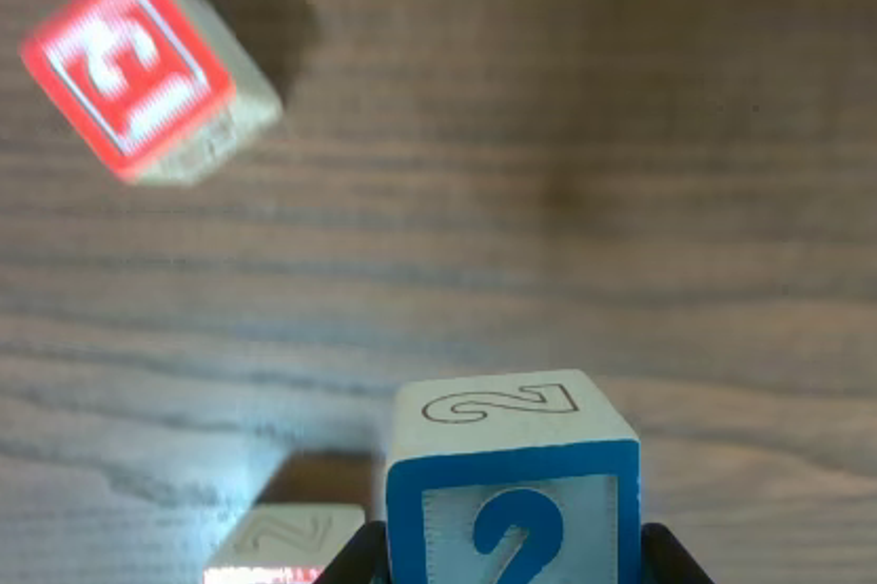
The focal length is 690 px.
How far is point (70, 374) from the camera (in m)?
0.167
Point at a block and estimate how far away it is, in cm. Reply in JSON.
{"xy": [513, 498], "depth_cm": 7.9}
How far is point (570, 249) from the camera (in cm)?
16.4
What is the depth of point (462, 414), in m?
0.090
